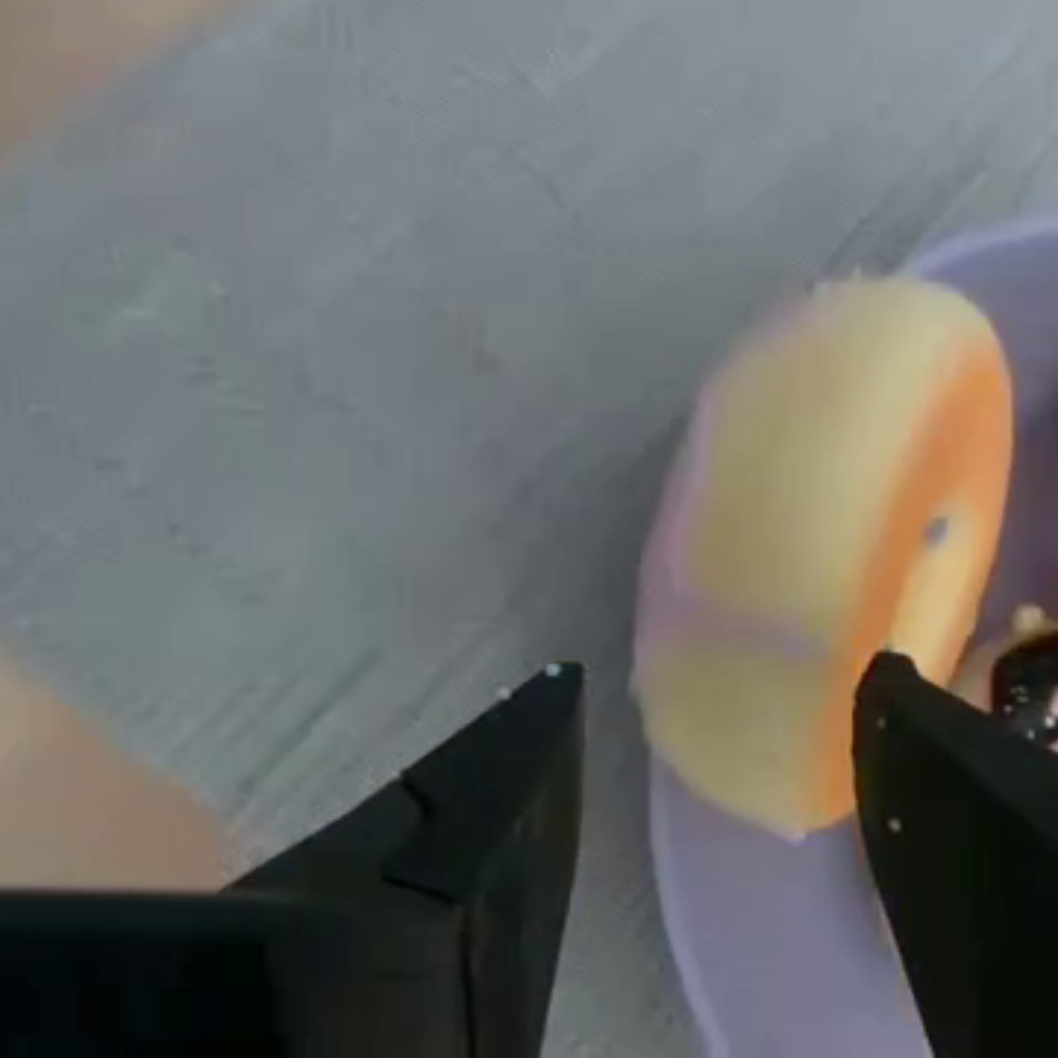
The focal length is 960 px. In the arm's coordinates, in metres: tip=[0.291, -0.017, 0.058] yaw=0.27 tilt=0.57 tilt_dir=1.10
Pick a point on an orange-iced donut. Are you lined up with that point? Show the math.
Orange-iced donut: at (830, 574)
Spot straight below the gripper: (636, 693)
Offset right in the picture ≈ 0.018 m
Offset up in the picture ≈ 0.015 m
Picture right, in the arm's axes = (cos(yaw), sin(yaw)) = (cos(0.27), sin(0.27)) = (0.964, 0.267)
Picture up, in the arm's axes = (-sin(yaw), cos(yaw)) = (-0.267, 0.964)
Move = offset right × picture right + offset up × picture up = 0.018 × (0.964, 0.267) + 0.015 × (-0.267, 0.964) = (0.013, 0.019) m
Target = tip + move = (0.291, -0.017) + (0.013, 0.019) = (0.304, 0.002) m
Distance to move = √(0.013² + 0.019²) = 0.023 m
Lined up (within 0.02 m)? 0.023 ≥ 0.02, so no
